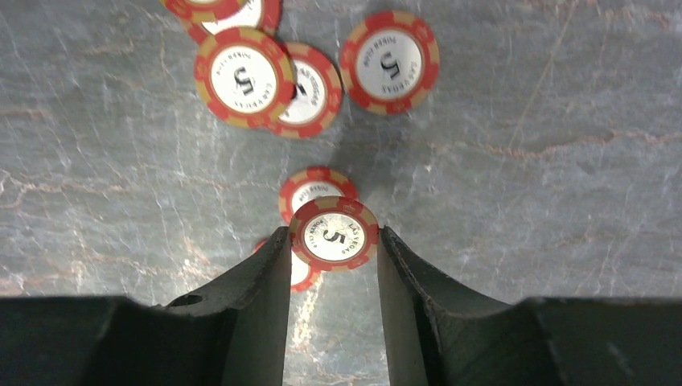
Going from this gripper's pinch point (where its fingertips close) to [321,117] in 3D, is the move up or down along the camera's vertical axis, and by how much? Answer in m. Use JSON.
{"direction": "up", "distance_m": 0.050}

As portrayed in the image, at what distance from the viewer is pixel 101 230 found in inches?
7.27

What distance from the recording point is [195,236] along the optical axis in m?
0.186

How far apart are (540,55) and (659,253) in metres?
0.140

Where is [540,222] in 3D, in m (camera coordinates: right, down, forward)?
(0.105, 0.015, 0.181)

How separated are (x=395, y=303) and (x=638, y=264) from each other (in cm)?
18.4

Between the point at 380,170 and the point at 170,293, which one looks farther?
the point at 170,293

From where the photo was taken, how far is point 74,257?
194 millimetres

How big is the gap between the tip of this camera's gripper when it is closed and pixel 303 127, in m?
0.048

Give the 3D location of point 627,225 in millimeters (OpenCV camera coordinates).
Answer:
(152, 17, 181)

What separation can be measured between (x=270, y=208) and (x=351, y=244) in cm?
5.0

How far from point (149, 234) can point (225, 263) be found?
43 mm

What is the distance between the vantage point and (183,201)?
6.90 inches

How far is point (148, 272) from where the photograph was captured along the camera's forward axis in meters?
0.199

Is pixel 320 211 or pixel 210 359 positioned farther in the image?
pixel 320 211

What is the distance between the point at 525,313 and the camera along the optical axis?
3.5 cm

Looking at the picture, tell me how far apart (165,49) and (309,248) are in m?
0.101

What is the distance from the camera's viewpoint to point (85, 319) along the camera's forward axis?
3.3cm

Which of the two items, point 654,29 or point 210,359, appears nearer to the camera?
point 210,359

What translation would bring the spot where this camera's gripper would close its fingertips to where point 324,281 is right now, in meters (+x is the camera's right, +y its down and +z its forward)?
(-0.007, 0.033, 0.051)

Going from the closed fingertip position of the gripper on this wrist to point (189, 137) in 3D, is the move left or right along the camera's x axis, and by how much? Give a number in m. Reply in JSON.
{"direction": "left", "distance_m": 0.067}

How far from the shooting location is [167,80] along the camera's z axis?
146 mm

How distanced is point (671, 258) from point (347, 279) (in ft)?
0.594

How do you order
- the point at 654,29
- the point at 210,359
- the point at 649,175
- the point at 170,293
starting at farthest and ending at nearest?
1. the point at 170,293
2. the point at 649,175
3. the point at 654,29
4. the point at 210,359

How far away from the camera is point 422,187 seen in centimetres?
17.1

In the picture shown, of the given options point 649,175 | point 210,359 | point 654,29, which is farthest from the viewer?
point 649,175

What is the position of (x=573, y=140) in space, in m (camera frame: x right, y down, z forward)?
(0.107, -0.025, 0.158)
